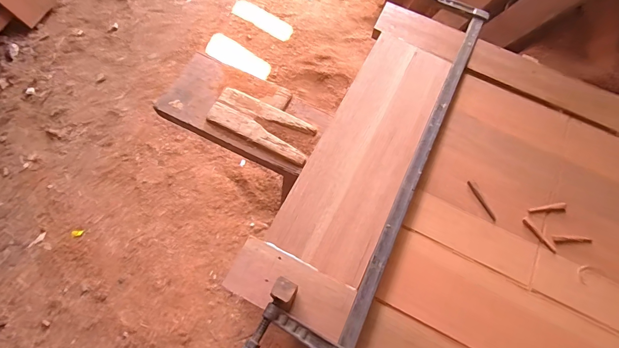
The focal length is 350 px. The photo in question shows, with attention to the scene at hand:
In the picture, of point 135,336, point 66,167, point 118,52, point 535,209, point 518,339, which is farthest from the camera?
point 118,52

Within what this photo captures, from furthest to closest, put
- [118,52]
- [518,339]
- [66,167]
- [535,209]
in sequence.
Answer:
[118,52] > [66,167] > [535,209] > [518,339]

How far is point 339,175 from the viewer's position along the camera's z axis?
2.458ft

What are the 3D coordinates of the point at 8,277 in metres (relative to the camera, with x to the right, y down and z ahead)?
(-1.131, 0.388, 1.332)

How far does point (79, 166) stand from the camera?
151.3cm

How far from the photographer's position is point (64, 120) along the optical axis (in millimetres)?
1578

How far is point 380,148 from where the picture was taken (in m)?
0.78

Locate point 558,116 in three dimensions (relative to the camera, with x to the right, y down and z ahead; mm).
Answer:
(600, -137, 854)

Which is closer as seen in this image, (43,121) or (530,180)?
(530,180)

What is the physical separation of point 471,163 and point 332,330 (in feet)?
1.54

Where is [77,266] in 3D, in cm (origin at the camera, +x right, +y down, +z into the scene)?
(-89.0, 35.6, 136.0)

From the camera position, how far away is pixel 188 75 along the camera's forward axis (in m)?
0.92

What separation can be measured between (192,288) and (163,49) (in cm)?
113.5

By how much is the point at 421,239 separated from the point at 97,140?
1.46 meters

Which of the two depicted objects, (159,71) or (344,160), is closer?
(344,160)

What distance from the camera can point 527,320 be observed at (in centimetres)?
68.3

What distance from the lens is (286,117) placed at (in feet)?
2.84

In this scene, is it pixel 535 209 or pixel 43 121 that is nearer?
pixel 535 209

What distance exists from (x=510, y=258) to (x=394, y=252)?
233 millimetres

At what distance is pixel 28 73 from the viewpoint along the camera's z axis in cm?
162.1

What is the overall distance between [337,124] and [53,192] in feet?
4.35

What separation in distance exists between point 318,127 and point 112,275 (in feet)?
3.41

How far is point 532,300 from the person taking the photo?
2.263ft
